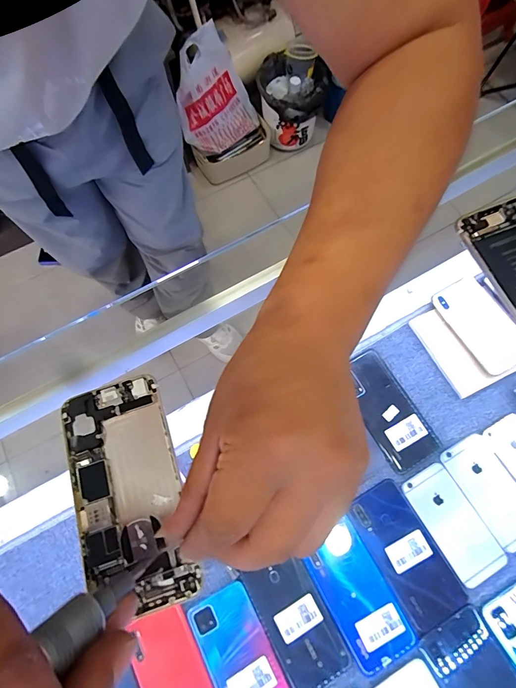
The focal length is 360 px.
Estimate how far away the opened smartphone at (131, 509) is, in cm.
22.9
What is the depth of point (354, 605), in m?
0.43
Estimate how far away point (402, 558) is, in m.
0.45
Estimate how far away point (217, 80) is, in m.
1.24
